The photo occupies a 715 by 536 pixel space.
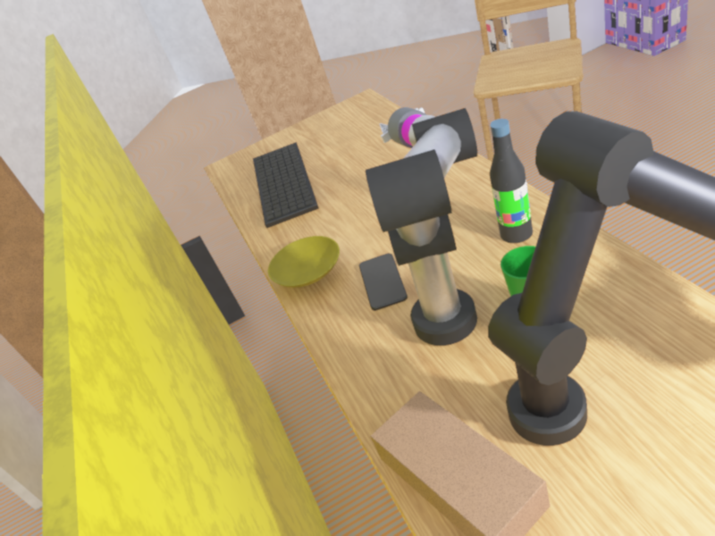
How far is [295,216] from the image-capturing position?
4.551 ft

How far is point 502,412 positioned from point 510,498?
170mm

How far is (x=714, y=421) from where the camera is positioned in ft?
2.447

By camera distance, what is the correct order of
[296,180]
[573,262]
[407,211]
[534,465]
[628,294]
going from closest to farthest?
[573,262]
[407,211]
[534,465]
[628,294]
[296,180]

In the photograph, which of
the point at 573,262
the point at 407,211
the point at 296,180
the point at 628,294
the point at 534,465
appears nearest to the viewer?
the point at 573,262

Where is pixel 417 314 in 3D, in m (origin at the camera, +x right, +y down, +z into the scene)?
(0.099, 0.075, 0.987)

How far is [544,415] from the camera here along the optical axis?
2.542 ft

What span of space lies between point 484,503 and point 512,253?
392mm

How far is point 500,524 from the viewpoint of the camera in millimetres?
666

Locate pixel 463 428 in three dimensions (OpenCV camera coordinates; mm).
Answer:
(136, 206, 772)

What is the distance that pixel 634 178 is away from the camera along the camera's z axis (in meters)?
0.606

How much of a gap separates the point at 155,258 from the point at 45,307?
2.195 feet

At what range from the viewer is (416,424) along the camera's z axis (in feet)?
2.614

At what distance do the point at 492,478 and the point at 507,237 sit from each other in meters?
0.510

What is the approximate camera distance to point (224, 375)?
1.252 meters

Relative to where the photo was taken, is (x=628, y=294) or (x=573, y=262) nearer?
(x=573, y=262)

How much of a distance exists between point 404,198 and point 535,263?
16.6cm

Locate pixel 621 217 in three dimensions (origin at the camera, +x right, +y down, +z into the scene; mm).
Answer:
(1048, -200, 2390)

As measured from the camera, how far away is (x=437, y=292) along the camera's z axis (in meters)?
0.917

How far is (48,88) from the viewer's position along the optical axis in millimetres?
1050

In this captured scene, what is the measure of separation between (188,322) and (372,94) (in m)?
0.981
